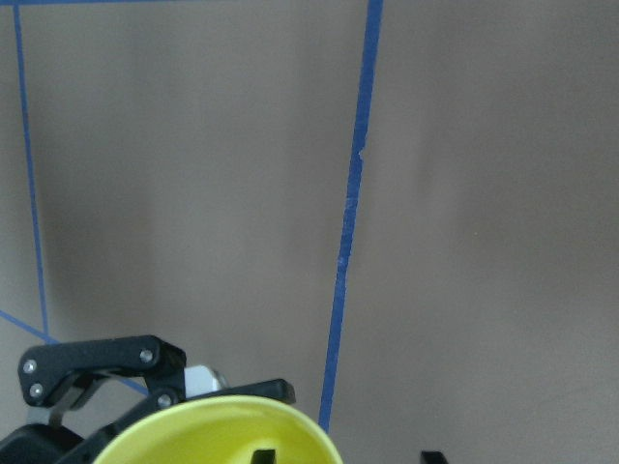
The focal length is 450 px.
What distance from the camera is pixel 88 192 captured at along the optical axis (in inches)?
18.39

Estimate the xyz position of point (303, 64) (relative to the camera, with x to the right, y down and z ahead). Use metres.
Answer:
(-0.005, -0.118, 0.317)

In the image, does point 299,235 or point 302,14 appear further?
point 299,235

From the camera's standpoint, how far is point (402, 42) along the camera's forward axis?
0.28m

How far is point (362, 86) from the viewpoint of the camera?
30.0 cm

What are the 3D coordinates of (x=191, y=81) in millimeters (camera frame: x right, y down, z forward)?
(-98, -123, 369)

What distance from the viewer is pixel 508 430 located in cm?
30.6

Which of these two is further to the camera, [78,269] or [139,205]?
[78,269]

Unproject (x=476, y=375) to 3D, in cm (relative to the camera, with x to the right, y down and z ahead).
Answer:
(11.5, 10.0, 30.8)

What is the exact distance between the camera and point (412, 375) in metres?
0.33

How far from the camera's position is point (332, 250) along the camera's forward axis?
34.0cm

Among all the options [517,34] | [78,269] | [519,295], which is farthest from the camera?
[78,269]

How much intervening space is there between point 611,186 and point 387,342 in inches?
7.01

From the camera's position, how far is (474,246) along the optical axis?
0.947 feet

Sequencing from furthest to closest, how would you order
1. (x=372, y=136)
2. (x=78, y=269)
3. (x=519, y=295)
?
1. (x=78, y=269)
2. (x=372, y=136)
3. (x=519, y=295)

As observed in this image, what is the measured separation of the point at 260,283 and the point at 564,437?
24.4 centimetres

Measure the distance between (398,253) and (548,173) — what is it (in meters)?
0.11

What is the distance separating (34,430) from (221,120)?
25.2cm

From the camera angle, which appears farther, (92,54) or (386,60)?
(92,54)

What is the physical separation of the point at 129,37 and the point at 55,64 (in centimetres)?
11.1

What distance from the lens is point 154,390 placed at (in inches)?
6.85

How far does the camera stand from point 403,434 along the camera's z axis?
34.7 centimetres

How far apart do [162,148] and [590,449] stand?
1.299 feet
